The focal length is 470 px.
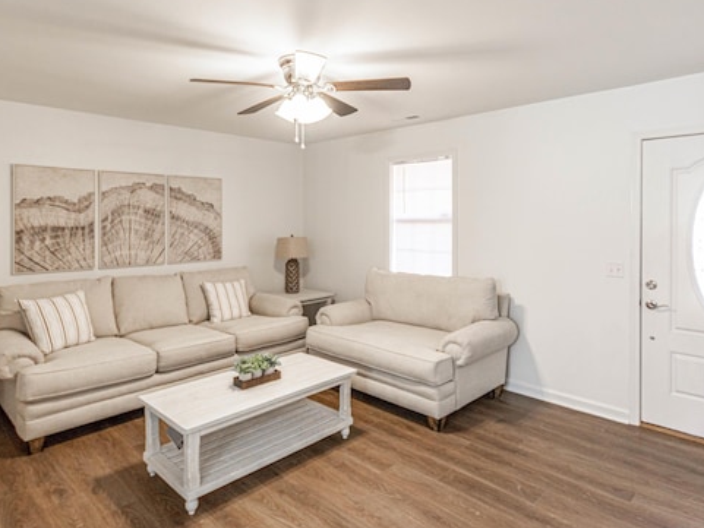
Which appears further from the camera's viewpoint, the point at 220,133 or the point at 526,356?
the point at 220,133

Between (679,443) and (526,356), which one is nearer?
(679,443)

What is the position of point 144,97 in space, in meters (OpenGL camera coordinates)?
(-1.58, 1.26, -3.52)

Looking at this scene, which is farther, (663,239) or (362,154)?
(362,154)

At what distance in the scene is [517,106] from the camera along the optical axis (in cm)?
383

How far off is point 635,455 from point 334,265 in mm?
3394

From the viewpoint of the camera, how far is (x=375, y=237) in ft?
16.4

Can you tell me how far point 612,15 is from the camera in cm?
220

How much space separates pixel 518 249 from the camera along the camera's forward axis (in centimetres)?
392

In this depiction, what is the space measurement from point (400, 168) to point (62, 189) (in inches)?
121

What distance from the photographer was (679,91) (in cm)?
311

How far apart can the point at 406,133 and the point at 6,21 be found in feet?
10.6

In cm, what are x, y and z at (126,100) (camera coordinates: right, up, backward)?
(-175, 127, -360)

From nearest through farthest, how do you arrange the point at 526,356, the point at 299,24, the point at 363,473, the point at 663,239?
the point at 299,24
the point at 363,473
the point at 663,239
the point at 526,356

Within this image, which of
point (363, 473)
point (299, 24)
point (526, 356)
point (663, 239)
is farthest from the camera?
point (526, 356)

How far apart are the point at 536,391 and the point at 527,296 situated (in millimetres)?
784

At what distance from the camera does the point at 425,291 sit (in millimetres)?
4204

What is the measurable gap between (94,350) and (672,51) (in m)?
4.09

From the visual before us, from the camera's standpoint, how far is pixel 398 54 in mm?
2686

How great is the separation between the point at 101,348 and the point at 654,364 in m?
3.92

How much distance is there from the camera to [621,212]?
3383mm

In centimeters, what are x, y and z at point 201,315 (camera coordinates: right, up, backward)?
(-144, -49, -442)

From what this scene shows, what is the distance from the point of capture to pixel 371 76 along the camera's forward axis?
121 inches
